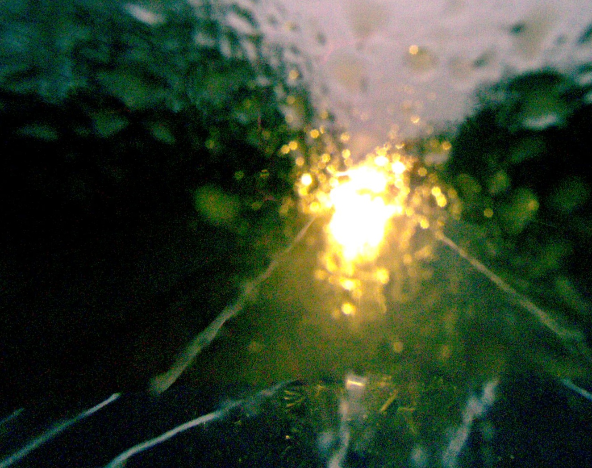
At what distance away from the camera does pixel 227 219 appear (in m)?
18.4

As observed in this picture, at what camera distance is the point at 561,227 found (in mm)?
11066

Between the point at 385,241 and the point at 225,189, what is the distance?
25.8 m

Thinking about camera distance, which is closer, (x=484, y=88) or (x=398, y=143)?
(x=484, y=88)

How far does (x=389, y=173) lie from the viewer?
50782mm

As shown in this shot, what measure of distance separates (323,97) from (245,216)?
3362 cm

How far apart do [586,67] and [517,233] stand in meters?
23.7

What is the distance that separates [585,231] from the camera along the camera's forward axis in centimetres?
985

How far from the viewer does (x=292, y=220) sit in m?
14.9

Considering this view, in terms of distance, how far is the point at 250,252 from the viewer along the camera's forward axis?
949 cm

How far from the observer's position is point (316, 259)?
8.03 metres

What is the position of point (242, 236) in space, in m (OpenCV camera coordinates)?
(-1.52, 0.06, 12.27)

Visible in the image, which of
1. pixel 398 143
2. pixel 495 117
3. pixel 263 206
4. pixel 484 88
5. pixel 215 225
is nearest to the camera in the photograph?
pixel 215 225

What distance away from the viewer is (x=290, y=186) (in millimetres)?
53697

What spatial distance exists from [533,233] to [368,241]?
427 cm

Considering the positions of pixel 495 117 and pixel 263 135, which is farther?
pixel 263 135

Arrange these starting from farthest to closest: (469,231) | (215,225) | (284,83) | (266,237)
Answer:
1. (284,83)
2. (215,225)
3. (266,237)
4. (469,231)

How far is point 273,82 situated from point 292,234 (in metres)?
33.4

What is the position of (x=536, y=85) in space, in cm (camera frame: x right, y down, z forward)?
(1901, -1160, 2875)

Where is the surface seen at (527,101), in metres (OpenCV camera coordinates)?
(18.24, -10.32, 28.88)

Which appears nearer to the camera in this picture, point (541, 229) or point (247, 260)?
point (247, 260)

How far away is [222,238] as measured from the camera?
12.2 meters

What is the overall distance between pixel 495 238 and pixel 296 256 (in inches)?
186
